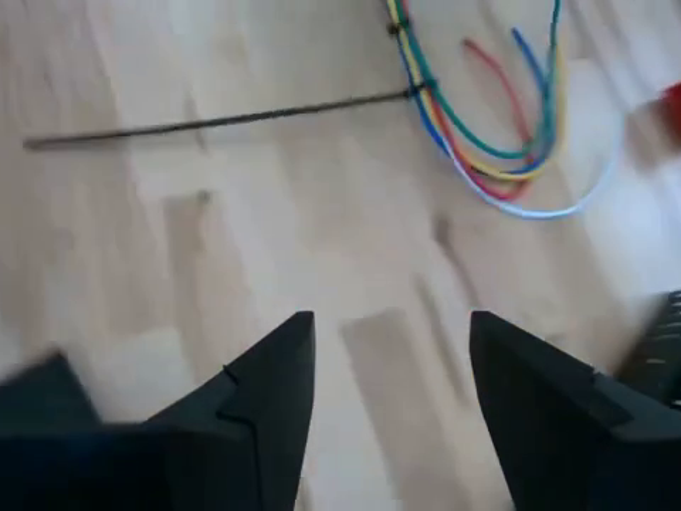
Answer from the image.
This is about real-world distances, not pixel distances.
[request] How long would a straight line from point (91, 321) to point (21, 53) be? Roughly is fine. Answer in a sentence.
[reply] It comes to 17cm.
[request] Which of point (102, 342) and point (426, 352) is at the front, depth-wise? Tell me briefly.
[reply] Point (102, 342), I think.
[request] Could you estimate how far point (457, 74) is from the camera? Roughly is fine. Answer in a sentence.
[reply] I'd estimate 37cm.
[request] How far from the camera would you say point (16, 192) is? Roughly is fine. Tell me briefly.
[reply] 25cm from the camera.
